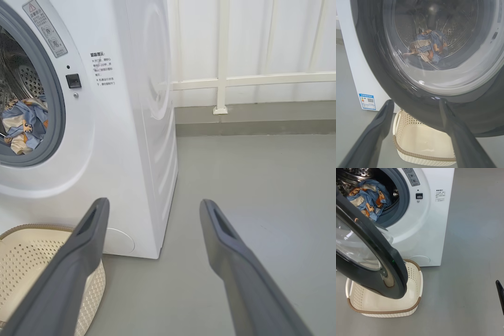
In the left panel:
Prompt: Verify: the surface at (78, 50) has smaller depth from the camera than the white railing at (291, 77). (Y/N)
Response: Y

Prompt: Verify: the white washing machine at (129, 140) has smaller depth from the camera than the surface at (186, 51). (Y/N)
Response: Y

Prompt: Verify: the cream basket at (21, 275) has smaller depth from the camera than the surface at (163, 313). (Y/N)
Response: N

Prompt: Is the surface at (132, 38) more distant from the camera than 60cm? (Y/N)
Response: N

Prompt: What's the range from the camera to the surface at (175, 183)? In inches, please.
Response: 32.8in

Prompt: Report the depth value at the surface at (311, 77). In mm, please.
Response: 1035mm

